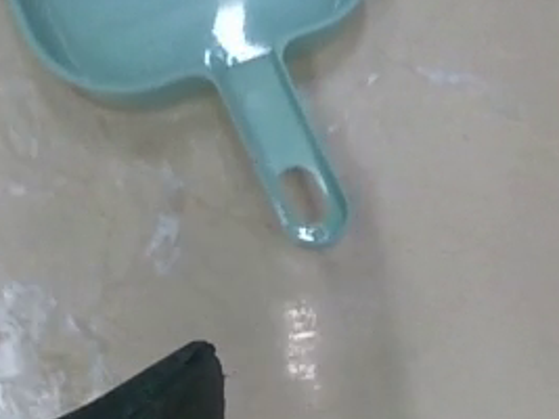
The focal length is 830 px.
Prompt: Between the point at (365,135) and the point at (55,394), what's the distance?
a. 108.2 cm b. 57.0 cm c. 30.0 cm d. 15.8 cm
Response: d. 15.8 cm

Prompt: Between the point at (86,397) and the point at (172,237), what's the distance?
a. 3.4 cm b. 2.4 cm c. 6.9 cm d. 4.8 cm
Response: c. 6.9 cm

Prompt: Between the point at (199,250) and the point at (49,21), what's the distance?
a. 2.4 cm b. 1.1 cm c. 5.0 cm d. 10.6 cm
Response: d. 10.6 cm

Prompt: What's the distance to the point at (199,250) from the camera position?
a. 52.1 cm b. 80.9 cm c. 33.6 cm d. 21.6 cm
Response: c. 33.6 cm

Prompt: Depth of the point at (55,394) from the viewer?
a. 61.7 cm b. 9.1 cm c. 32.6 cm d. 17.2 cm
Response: c. 32.6 cm

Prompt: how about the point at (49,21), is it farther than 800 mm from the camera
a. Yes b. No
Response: b. No

